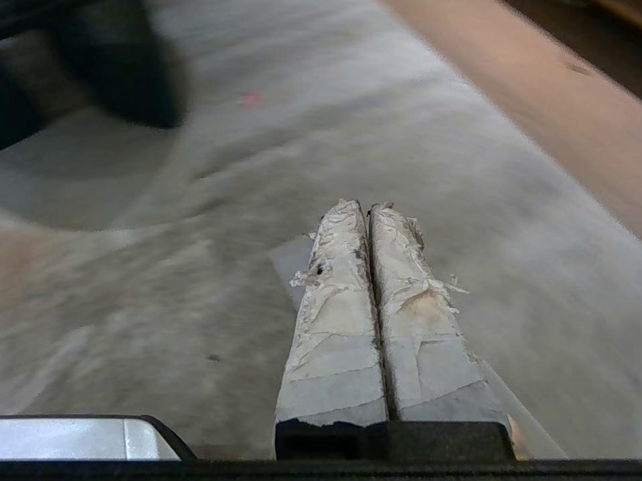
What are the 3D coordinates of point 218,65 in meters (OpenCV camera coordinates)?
(-0.280, -0.476, 1.175)

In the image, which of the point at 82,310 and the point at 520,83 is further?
the point at 520,83

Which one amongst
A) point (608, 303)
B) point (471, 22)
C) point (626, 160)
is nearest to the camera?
point (608, 303)

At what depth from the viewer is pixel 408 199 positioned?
87.3 cm

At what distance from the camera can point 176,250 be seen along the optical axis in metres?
0.85

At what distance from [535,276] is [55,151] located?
3.581 ft

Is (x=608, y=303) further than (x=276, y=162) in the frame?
No

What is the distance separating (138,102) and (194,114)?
13.1cm

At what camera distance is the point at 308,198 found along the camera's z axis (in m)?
0.89

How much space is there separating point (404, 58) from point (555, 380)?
0.86 meters

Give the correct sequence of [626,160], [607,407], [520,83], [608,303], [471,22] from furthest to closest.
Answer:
[471,22] > [520,83] > [626,160] > [608,303] > [607,407]

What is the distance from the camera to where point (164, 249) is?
2.790 ft

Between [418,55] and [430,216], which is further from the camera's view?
[418,55]

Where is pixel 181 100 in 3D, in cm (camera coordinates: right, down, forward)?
(-35.7, -35.6, 110.0)

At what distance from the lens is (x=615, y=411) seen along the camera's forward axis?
2.054 ft

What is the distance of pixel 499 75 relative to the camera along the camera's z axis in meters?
1.07

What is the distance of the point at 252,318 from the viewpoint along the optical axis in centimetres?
75.4

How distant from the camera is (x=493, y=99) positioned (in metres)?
1.02

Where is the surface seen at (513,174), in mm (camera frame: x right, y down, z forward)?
(400, -137, 888)

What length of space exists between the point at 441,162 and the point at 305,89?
407 mm

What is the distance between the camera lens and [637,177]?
866mm

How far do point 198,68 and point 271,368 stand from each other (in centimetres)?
86.3

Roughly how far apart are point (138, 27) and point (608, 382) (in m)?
1.01
